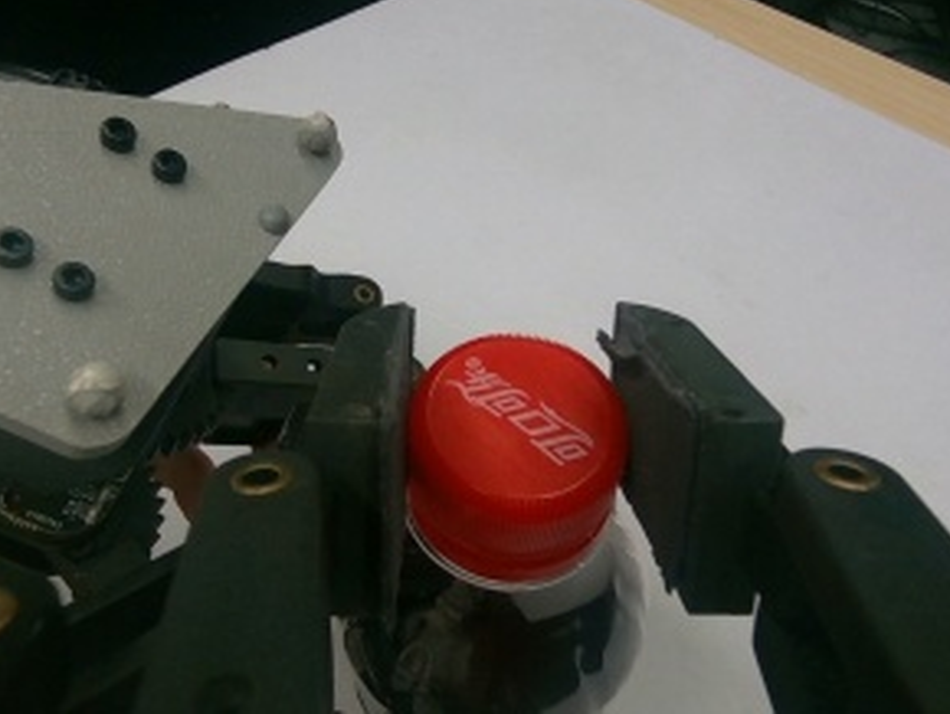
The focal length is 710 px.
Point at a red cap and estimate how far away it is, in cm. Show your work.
Location: (515, 414)
Endpoints: (519, 338), (519, 584)
Span in pixels = 584 - 338 = 246 px
Physical span ~ 3.0 cm
Distance = focal length * physical span / span in pixels = 710 * 3.0 / 246 = 8.7 cm
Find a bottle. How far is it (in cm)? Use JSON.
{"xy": [512, 640], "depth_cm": 9.8}
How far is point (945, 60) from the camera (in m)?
1.521
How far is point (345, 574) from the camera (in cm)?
7.3
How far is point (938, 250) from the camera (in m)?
0.357
